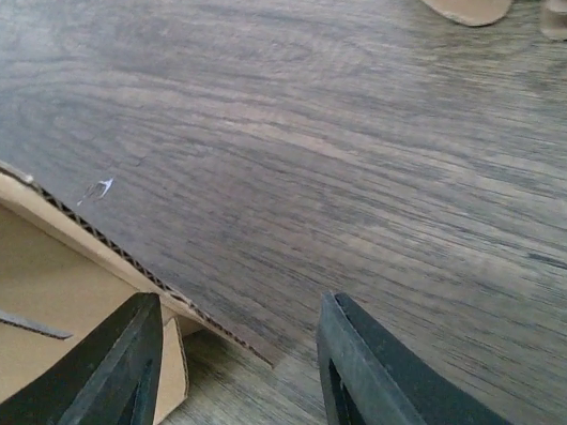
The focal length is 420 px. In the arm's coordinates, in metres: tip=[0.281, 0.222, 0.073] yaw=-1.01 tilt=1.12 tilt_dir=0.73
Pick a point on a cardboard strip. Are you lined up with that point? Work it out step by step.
Cardboard strip: pixel (473, 2)
Spot straight below the gripper: (298, 375)
Offset right in the image: about 0.102 m
Offset up in the image: about 0.157 m
Image right, in the arm's axes = (cos(yaw), sin(yaw)) = (cos(-1.01), sin(-1.01)) = (0.532, -0.847)
Image up, in the arm's axes = (-sin(yaw), cos(yaw)) = (0.847, 0.532)
Move = offset right * image right + offset up * image up = 0.102 * (0.532, -0.847) + 0.157 * (0.847, 0.532) = (0.187, -0.003) m
Target = tip + move = (0.281, 0.222) + (0.187, -0.003) = (0.468, 0.219) m
Distance to move = sqrt(0.187^2 + (-0.003)^2) = 0.187 m
Lined up (within 0.02 m)? 0.187 >= 0.02, so no
